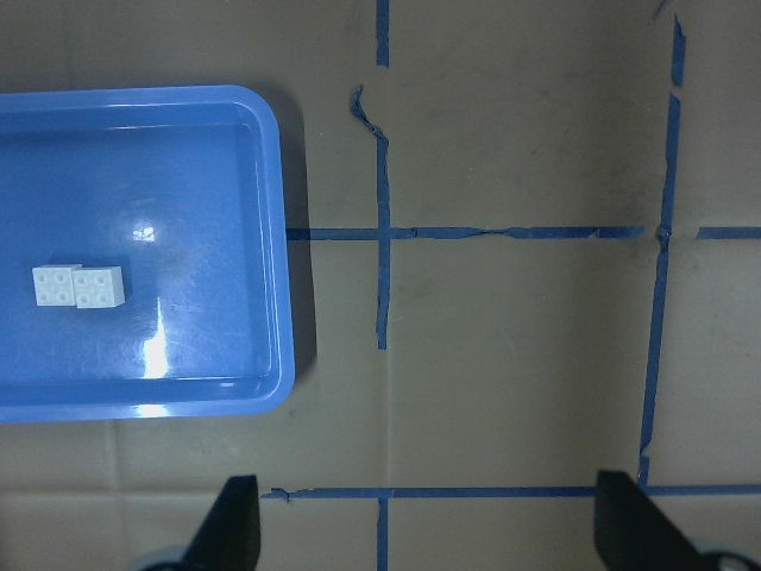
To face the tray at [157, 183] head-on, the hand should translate twenty centimetres left and eleven centimetres up.
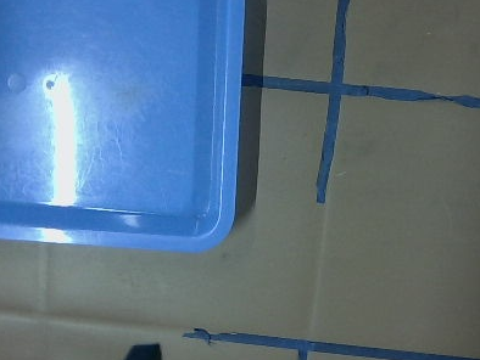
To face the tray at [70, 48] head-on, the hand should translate twenty centimetres left and eleven centimetres up.
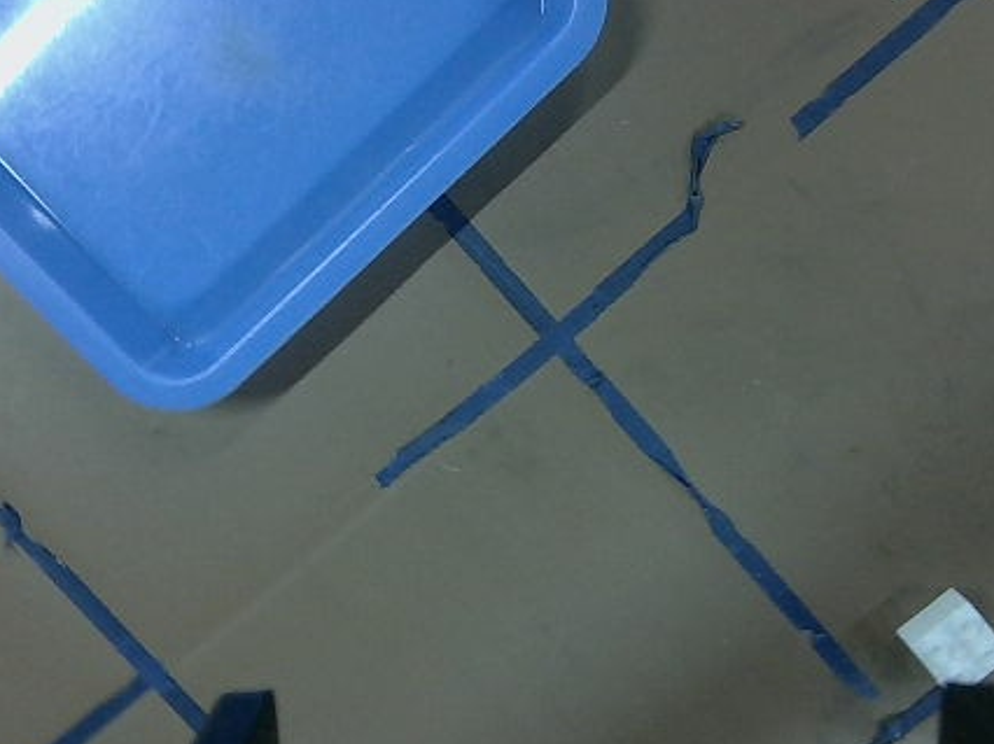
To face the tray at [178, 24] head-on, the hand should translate sixteen centimetres left and fifteen centimetres up.
